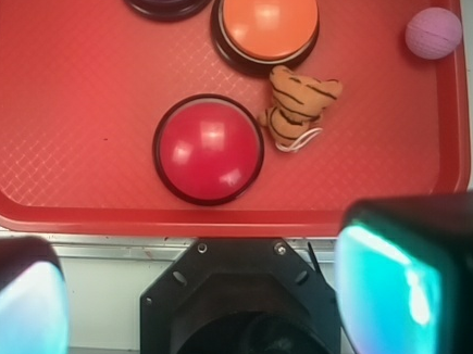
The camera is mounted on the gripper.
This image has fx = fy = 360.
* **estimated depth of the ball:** 10.7 inches.
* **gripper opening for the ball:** 1.7 inches.
